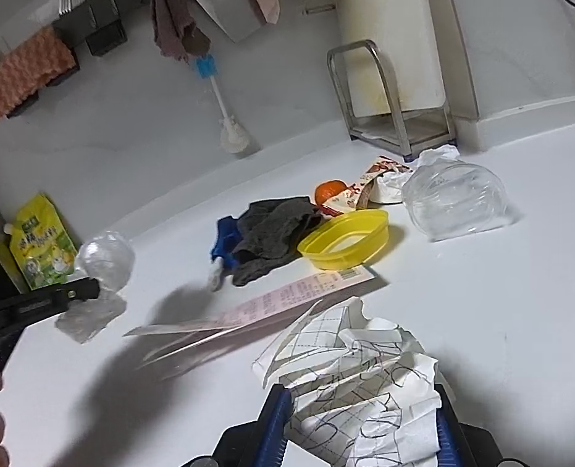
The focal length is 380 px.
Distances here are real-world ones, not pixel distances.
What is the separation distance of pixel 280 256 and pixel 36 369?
1.156 feet

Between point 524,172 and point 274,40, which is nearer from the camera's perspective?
point 524,172

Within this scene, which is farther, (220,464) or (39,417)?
(39,417)

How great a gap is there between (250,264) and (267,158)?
0.352 m

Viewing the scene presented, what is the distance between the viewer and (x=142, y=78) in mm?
578

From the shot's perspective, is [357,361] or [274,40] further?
[274,40]

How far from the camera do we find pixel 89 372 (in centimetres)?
32.5

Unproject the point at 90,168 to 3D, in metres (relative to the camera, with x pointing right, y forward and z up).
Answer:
(-0.356, 0.616, 0.131)

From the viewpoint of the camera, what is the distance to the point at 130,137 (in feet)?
2.008

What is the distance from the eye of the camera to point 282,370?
12.4 cm

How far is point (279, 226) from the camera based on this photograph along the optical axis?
373mm

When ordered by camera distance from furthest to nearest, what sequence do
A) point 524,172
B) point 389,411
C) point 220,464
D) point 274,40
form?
1. point 274,40
2. point 524,172
3. point 389,411
4. point 220,464

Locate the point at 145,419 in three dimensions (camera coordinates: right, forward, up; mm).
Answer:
(-107, 236, -125)

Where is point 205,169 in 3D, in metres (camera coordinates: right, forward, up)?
(-0.145, 0.657, 0.115)

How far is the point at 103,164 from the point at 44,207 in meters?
0.146

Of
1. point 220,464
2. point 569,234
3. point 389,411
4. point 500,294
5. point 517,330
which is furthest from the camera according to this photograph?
point 569,234

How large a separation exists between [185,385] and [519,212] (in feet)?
0.996

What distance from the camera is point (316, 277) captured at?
0.297m

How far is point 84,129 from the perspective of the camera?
589 mm

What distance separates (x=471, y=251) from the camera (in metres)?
0.261

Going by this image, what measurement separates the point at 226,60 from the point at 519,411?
623 mm

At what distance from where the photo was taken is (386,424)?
0.097m

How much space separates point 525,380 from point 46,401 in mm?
422
